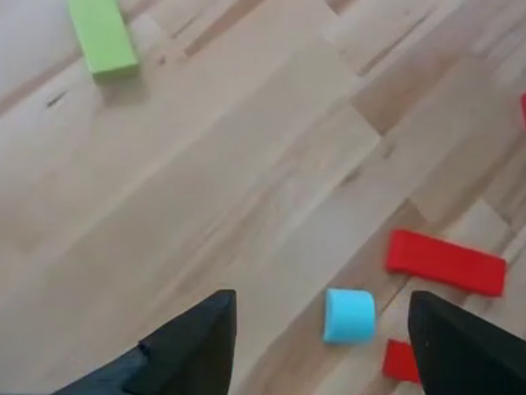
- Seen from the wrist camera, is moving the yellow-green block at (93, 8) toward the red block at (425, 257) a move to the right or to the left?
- Right.
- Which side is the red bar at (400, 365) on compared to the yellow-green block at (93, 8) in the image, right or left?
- Right.
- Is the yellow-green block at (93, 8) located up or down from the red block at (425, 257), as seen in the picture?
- Up.
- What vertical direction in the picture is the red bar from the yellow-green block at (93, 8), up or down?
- Down.
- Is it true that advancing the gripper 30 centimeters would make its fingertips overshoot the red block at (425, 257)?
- Yes.
